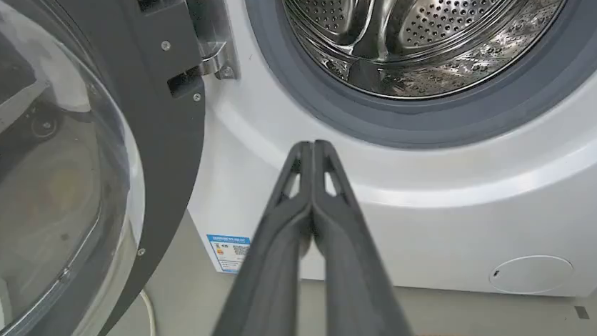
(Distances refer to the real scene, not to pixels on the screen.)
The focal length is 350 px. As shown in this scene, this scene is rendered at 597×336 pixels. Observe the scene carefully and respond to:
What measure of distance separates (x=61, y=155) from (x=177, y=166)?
93 millimetres

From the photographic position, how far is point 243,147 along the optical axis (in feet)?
1.353

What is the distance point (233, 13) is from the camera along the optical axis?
32.2cm

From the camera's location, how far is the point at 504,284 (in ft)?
1.741

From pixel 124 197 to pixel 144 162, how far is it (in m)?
0.048

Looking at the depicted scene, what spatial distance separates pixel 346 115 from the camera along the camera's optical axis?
38.3 cm

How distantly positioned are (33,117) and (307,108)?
238mm

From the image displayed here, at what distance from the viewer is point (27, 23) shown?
0.673 ft

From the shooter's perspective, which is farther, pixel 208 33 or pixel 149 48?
pixel 208 33

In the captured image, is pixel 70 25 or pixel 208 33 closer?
pixel 70 25

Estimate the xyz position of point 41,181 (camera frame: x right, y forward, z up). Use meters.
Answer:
(-0.194, 0.272, -0.010)

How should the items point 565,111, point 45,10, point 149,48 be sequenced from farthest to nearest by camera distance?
1. point 565,111
2. point 149,48
3. point 45,10

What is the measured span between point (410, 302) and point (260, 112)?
40.5 cm

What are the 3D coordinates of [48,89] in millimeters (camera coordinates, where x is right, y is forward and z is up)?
(-165, 231, 52)

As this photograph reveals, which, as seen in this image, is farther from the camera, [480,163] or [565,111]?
[480,163]

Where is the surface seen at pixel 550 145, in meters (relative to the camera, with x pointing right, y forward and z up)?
(0.275, 0.362, 0.024)

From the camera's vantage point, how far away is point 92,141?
26.6cm

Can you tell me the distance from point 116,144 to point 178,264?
1.536ft

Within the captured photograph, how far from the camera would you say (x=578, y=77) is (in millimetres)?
303

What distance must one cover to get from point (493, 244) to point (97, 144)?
0.472 m

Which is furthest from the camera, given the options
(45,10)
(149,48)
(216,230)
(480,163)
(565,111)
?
(216,230)

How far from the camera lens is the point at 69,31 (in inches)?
8.74

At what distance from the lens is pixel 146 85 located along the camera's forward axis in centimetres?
27.6
